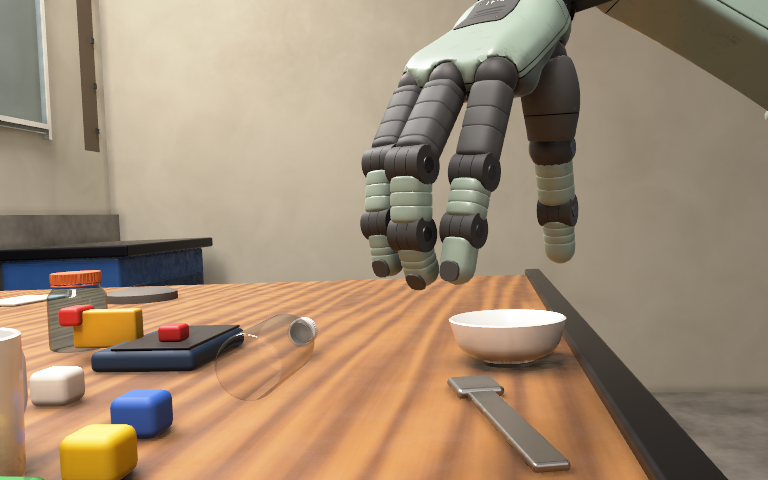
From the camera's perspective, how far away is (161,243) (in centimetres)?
328.1

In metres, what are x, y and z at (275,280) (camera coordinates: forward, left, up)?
(3.967, 0.603, -0.225)

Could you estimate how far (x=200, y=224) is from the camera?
4.02 meters

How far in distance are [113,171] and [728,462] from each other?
11.131 ft

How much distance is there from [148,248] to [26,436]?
2.67m

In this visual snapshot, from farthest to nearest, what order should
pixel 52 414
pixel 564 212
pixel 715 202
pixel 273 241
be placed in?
pixel 273 241, pixel 715 202, pixel 52 414, pixel 564 212

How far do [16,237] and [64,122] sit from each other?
2.516 feet

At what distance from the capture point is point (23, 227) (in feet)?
10.64

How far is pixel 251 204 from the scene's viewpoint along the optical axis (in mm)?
3970

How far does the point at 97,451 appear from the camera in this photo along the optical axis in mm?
464

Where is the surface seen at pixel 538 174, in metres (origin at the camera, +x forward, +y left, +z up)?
(0.453, -0.098, 0.042)

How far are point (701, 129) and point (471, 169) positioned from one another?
11.986 ft

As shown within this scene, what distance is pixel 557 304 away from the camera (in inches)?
46.66

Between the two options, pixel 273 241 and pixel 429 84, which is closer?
pixel 429 84

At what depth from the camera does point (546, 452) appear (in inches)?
18.90

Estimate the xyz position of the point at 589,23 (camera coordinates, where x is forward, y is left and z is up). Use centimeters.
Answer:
(367.3, -105.7, 111.4)

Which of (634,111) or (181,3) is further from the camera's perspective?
(181,3)

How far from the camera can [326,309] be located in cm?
134.8

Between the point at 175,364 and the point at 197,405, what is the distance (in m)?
0.17

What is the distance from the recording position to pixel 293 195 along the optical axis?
12.904 ft

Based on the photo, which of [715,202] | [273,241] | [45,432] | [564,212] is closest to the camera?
[564,212]

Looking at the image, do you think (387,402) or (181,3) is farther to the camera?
(181,3)

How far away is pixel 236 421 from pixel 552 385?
0.985 feet
